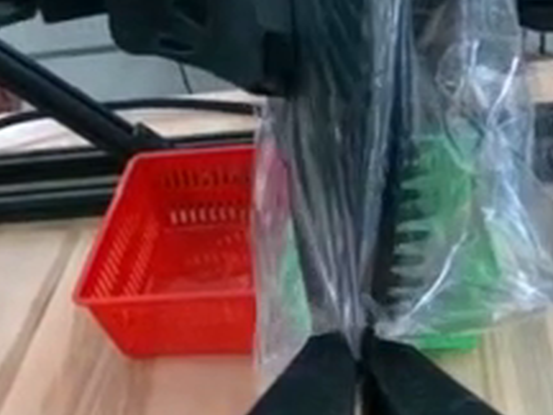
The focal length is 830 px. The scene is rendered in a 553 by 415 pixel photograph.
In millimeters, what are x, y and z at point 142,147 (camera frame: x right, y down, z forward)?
(-97, -43, 605)

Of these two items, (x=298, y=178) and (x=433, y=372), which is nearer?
(x=433, y=372)

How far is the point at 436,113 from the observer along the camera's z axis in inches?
4.61

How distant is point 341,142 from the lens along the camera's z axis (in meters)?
0.12

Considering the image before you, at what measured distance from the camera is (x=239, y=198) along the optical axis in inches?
22.91

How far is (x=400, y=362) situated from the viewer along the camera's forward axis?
0.312ft

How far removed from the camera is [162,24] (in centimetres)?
17.3

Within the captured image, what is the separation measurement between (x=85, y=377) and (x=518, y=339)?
0.25 meters

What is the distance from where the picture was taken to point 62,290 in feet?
1.83

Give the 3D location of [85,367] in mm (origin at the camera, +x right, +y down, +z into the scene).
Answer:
(-113, 95, 493)

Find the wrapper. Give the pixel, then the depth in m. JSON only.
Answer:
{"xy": [341, 283], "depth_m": 0.112}

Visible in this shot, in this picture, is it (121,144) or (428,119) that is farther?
(121,144)

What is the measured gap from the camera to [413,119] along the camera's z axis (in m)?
0.12

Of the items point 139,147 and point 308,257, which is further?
point 139,147

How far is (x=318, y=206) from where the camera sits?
0.387 feet

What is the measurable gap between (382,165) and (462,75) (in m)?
0.02

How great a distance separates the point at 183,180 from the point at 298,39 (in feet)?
1.50

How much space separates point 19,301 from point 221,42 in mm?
453
